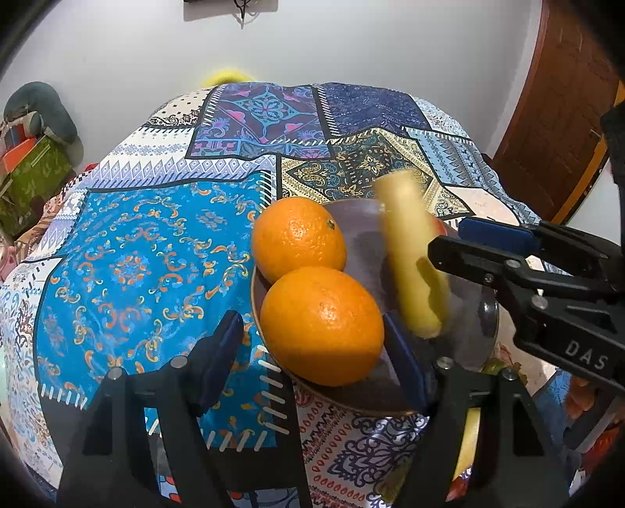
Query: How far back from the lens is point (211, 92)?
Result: The camera is 0.326m from point (211, 92).
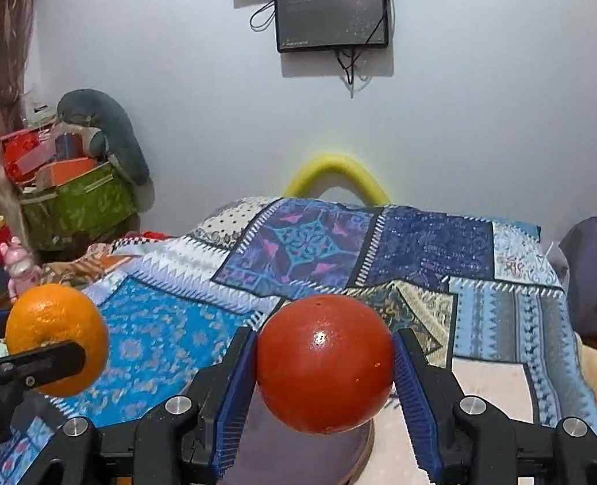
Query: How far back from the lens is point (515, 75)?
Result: The camera is 0.991m from point (515, 75).
